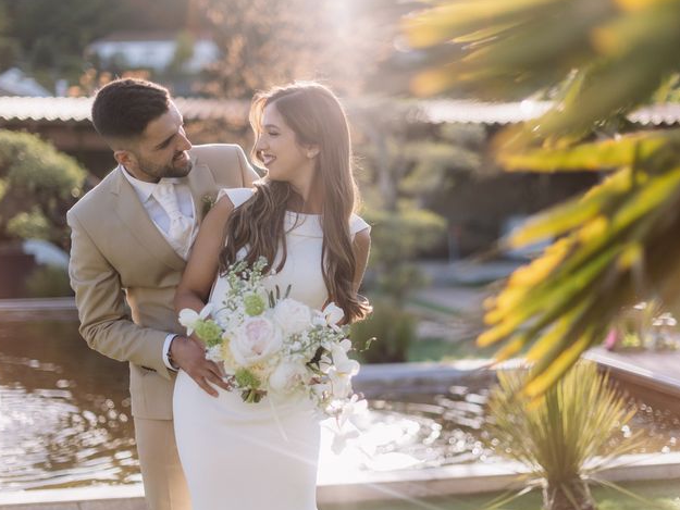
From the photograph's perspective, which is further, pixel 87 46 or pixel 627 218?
pixel 87 46

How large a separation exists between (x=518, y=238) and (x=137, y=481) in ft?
16.4

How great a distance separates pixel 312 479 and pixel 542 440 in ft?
4.68

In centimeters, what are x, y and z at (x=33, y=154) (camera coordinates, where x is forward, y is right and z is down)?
(1233, -372, -121)

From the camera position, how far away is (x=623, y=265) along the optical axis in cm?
131

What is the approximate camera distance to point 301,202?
320 cm

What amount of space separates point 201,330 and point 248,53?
15.6 metres

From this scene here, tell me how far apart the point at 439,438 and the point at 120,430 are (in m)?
2.31

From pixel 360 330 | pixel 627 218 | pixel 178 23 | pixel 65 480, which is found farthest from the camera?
pixel 178 23

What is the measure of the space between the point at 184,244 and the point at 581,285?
1.91 meters

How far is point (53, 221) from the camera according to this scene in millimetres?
13576

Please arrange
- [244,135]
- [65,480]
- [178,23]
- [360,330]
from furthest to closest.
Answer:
[178,23]
[244,135]
[360,330]
[65,480]

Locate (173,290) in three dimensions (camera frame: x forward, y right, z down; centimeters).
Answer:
(316, -52, 11)

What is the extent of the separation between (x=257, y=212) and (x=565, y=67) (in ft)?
6.10

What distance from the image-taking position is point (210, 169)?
10.9 ft

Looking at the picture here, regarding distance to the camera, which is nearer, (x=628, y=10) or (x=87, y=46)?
(x=628, y=10)

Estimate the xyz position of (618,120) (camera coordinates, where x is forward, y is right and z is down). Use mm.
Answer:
(3557, 975, -472)

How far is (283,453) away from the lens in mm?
3082

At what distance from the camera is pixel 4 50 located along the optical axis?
104ft

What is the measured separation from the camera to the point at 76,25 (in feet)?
116

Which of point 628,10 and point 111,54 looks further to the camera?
point 111,54

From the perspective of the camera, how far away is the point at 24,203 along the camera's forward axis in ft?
45.7

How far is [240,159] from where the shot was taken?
3466mm
